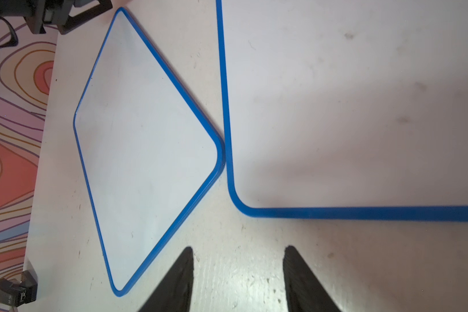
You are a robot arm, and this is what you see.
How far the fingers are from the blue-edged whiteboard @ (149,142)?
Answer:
I'd put it at 17 cm.
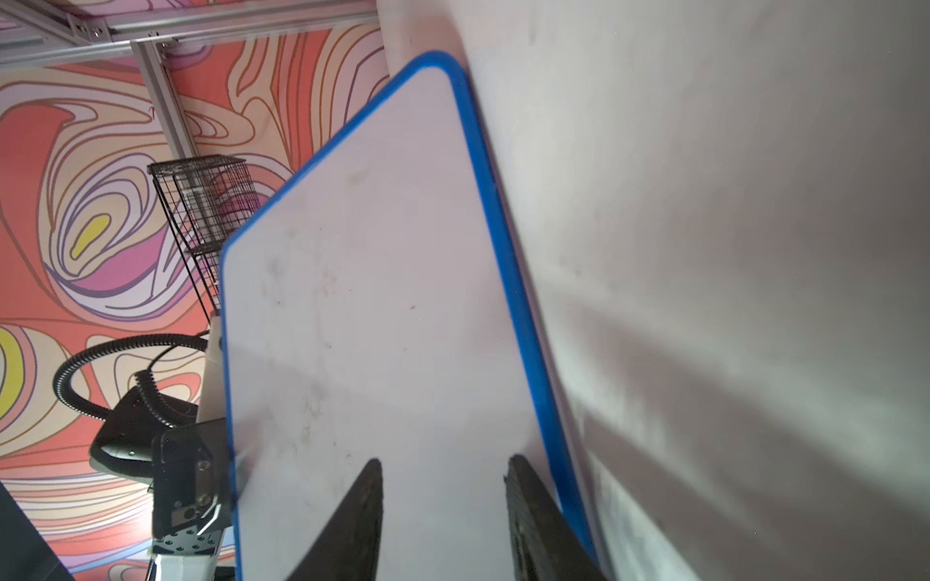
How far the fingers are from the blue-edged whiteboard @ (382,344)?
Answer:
I'd put it at 6 cm.
